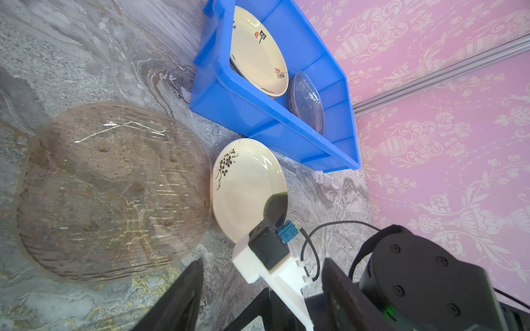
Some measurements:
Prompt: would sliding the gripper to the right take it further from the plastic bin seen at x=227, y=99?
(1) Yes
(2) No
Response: 1

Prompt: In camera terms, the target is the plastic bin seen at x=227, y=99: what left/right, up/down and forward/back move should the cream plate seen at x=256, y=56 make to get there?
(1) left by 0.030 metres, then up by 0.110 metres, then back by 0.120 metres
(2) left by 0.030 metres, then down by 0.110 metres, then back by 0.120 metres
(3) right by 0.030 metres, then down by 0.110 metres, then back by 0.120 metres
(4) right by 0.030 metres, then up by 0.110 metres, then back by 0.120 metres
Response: 2

